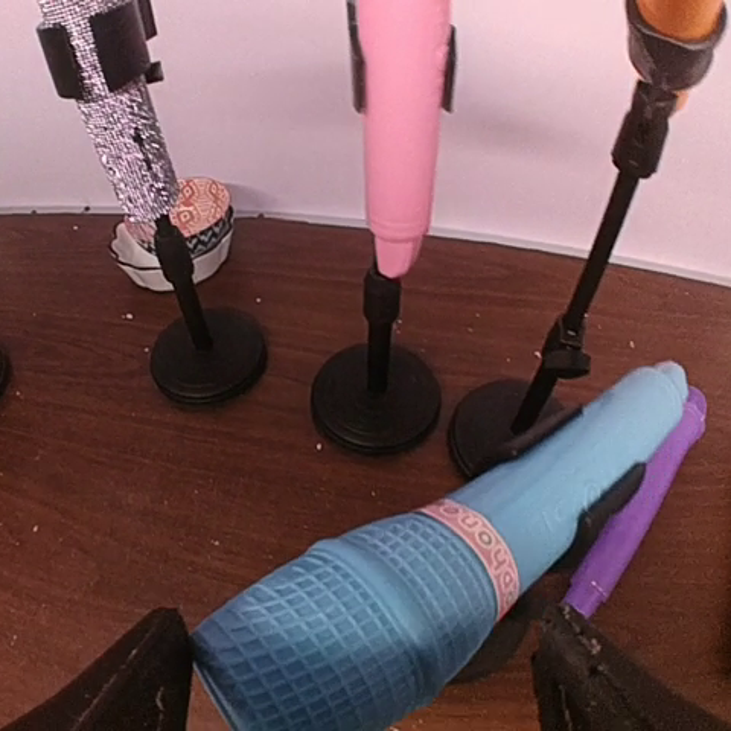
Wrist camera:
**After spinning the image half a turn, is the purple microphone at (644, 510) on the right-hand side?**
No.

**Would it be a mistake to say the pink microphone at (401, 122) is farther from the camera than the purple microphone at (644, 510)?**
Yes.

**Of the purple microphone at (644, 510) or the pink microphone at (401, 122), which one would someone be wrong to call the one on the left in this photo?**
The purple microphone.

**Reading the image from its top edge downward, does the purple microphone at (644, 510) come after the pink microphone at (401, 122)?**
Yes.

